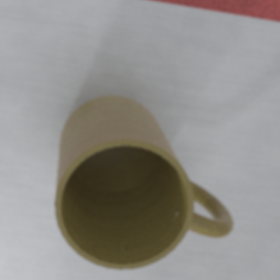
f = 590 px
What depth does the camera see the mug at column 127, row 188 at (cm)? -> Roughly 39.6cm.
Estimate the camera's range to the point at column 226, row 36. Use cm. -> Depth: 38.0cm.
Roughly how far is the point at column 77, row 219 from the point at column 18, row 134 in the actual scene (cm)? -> About 8.7cm, straight-line.
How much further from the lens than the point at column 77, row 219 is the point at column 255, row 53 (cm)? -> The point at column 255, row 53 is farther by 6.0cm.
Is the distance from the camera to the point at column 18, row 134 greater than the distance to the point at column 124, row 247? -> yes
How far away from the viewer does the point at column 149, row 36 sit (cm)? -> 37.5cm or so.
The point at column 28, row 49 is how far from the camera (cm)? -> Approximately 36.8cm.
